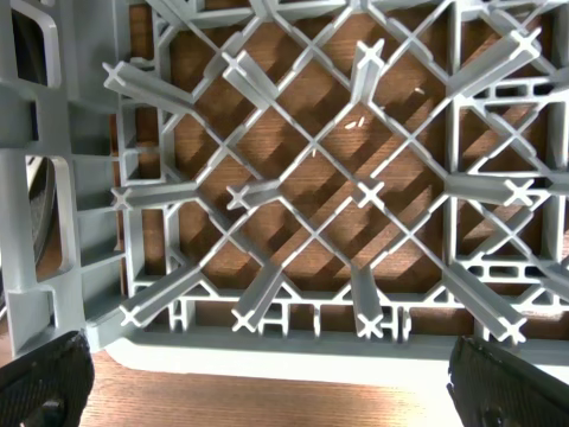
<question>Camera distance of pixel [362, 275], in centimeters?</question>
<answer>21.4 cm</answer>
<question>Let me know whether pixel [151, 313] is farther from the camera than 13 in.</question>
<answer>Nope</answer>
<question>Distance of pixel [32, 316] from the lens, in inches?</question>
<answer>7.2 in</answer>
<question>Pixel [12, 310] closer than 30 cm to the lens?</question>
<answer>Yep</answer>
